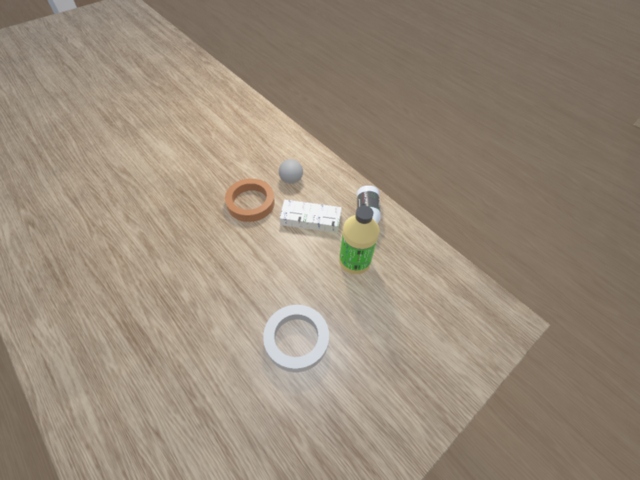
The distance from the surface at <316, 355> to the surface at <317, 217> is 29.0 cm.
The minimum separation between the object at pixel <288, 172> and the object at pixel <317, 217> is 5.4 cm.
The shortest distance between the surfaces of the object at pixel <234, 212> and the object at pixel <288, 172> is 3.2 cm.
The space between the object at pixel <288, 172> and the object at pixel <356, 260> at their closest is 19.8 cm.
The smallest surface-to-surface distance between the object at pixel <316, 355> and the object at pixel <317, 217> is 18.7 cm.
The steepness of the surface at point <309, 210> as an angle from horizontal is 0°.
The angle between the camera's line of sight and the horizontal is 55°.
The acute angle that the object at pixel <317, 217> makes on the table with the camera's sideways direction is 9°.
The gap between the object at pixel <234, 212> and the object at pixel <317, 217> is 2.4 cm.
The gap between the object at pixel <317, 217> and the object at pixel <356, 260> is 4.3 cm.
